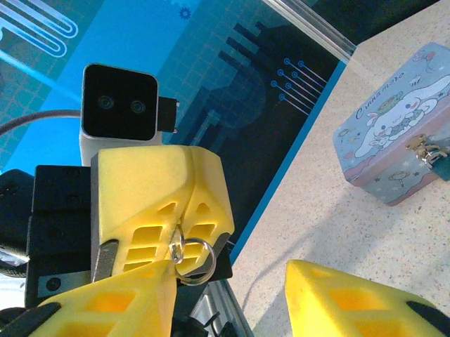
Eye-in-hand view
Input: From the camera's view, which side of the gripper, left or right, is the same side the brass padlock at pixel (422, 146) is on?
Output: Right
Input: Which side edge, right or left, could the pale blue cartoon box at pixel (394, 144) reach with the shorter sideways trip?
Output: Right
Input: To get the brass padlock at pixel (422, 146) closer to the gripper, should someone slide it right or left in the camera image?
Output: Left
